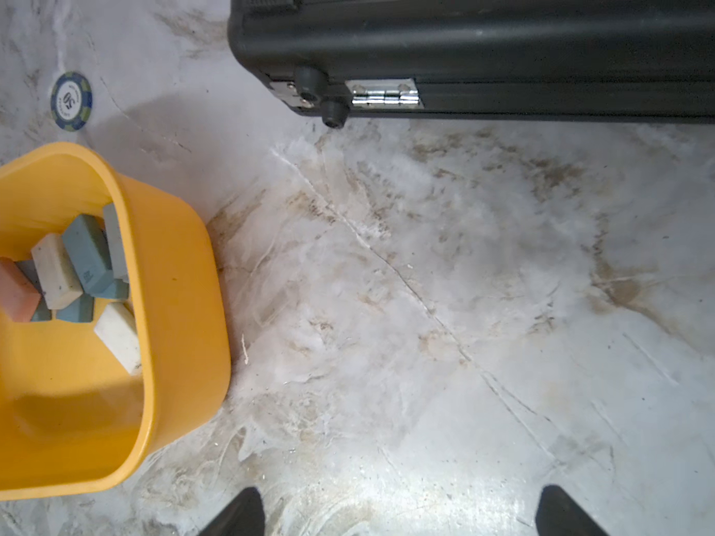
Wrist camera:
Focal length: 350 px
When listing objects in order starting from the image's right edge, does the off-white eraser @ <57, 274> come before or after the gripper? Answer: after
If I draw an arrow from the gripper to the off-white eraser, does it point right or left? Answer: left
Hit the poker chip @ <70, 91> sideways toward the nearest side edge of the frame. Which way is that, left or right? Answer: left
